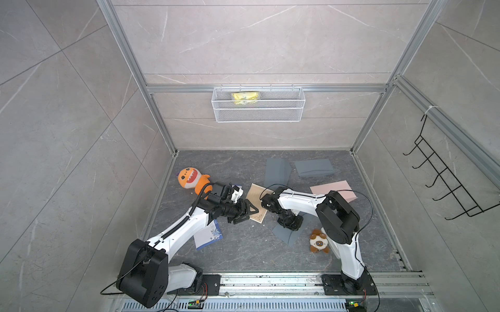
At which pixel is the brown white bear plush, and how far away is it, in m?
(319, 241), 0.829 m
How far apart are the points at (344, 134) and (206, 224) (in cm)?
100.5
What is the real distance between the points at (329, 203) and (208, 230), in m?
0.581
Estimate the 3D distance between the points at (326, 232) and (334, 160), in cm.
72.1
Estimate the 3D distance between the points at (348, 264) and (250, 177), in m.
0.633
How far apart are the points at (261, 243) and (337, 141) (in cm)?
80.9
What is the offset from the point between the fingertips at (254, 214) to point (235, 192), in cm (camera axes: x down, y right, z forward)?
-9.5, -7.8, -1.1
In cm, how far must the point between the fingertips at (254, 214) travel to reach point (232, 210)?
12.5
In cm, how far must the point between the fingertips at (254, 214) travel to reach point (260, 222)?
13.7
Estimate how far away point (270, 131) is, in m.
1.159
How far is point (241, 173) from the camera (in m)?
1.114
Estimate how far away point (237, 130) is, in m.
1.159
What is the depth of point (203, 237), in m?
0.871
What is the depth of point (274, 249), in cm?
84.1
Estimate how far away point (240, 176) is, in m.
1.100
